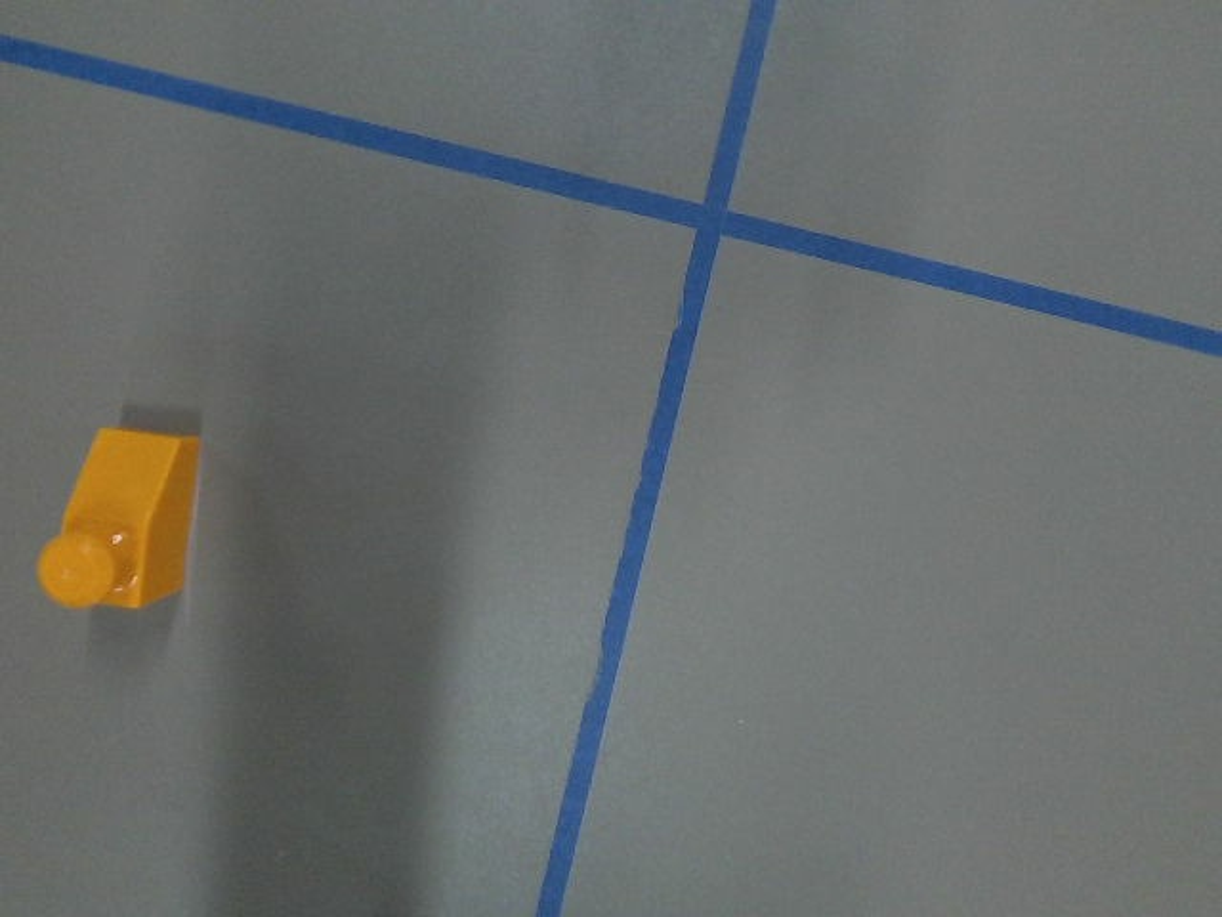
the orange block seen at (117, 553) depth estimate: 312 millimeters
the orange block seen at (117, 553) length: 66 millimeters
